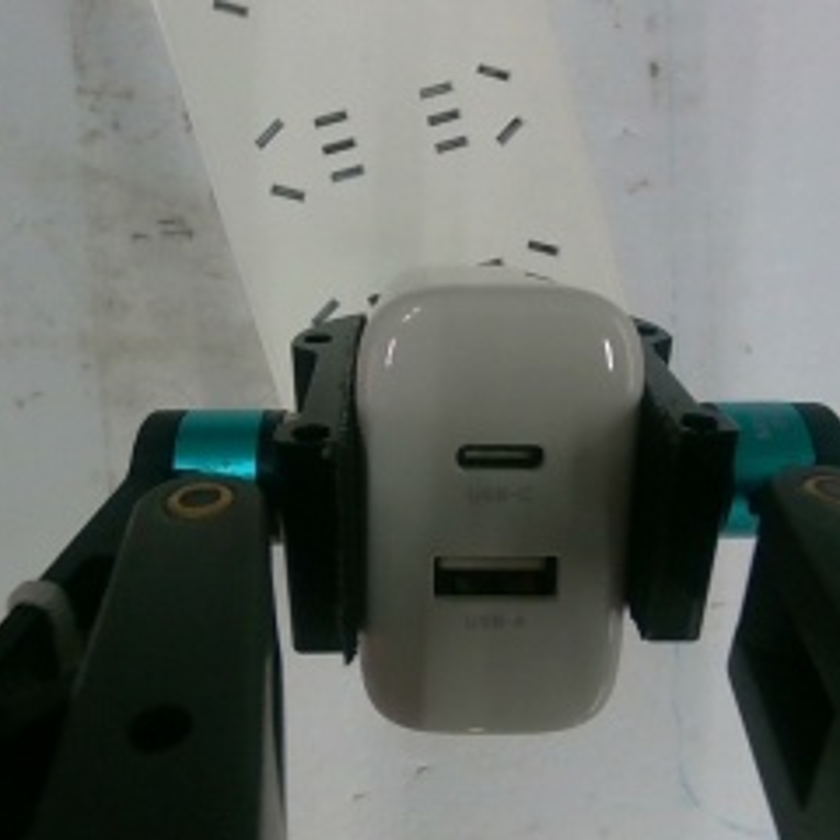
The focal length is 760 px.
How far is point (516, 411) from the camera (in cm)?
9.2
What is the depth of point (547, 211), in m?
0.180
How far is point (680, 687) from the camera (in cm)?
22.5
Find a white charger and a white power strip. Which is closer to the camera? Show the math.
White charger: at (498, 355), depth ≈ 9.1 cm
White power strip: at (383, 124), depth ≈ 17.4 cm
Comparison: 9.1 < 17.4
Closer to the camera: white charger
